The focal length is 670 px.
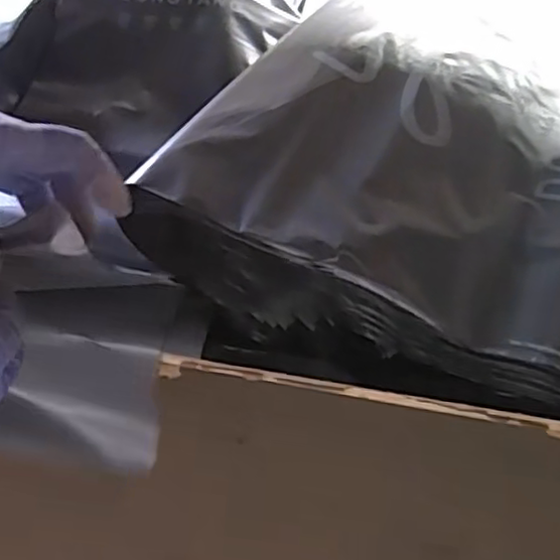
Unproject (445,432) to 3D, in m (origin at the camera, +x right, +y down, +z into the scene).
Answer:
(0.170, 0.158, 0.708)

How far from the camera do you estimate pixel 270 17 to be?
0.650 m

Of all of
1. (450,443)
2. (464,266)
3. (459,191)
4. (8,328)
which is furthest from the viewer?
(450,443)

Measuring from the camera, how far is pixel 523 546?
0.662 meters

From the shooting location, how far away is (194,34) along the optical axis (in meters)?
0.641

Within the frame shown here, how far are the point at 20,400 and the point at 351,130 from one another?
0.327 m

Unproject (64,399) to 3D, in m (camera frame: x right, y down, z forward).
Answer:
(-0.166, 0.092, 0.509)

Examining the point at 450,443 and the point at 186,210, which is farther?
the point at 450,443

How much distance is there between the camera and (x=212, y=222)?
0.451m

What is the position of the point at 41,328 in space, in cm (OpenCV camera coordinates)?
(-17.2, 3.5, 47.4)

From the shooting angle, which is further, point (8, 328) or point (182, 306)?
point (182, 306)

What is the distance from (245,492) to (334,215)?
40.9 centimetres

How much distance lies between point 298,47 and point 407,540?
0.494 m

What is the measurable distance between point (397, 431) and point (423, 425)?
0.028 m

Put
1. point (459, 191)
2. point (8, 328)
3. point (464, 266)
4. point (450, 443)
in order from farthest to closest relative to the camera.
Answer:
point (450, 443) > point (459, 191) > point (464, 266) > point (8, 328)

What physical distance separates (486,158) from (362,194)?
11.9 cm

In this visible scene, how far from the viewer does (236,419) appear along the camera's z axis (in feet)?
2.525

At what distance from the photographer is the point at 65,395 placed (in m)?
0.509

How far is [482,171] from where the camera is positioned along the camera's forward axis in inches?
20.33

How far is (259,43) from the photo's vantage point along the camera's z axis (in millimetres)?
635

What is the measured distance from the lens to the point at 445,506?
69.6 cm

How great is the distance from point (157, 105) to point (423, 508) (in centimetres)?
48.2

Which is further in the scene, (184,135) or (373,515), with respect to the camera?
(373,515)
